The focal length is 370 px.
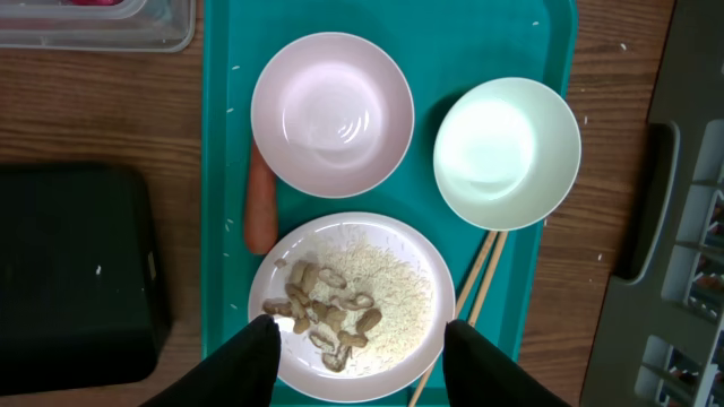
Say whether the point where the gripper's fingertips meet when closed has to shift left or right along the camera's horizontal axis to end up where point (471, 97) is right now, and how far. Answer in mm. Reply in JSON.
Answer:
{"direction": "right", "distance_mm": 87}

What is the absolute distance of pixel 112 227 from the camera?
317 mm

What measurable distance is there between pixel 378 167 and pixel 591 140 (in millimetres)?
211

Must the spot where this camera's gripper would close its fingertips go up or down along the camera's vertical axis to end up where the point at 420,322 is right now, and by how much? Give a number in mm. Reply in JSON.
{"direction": "down", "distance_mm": 80}

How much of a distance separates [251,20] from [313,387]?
0.33m

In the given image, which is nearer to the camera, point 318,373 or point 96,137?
point 96,137

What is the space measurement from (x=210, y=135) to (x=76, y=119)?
0.11 m

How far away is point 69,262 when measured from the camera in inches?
12.57

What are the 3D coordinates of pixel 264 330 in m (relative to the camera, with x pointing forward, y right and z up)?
(0.083, -0.022, -0.029)

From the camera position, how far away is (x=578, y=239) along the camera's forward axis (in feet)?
1.19

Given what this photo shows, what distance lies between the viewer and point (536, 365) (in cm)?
38.8

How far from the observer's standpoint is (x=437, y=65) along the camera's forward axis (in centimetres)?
31.6

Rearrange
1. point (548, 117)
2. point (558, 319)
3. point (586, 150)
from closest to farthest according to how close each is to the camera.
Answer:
point (548, 117)
point (586, 150)
point (558, 319)

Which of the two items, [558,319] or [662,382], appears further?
[558,319]

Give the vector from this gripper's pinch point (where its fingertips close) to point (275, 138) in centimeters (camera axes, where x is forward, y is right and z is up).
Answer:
(19.6, -6.9, 8.6)

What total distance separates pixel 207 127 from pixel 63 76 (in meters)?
0.12

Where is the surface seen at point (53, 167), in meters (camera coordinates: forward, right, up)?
(0.303, -0.258, 0.031)

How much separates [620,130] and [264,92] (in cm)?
32.6

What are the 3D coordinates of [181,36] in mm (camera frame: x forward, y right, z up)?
(286, -143, 132)

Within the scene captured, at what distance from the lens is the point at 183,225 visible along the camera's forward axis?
12.81 inches

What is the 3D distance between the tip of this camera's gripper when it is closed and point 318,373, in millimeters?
287

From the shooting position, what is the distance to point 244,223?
310 mm

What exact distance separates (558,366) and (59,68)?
544 mm

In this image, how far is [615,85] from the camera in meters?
0.34

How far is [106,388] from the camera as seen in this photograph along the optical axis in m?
0.35

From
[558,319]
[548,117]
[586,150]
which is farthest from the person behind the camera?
[558,319]
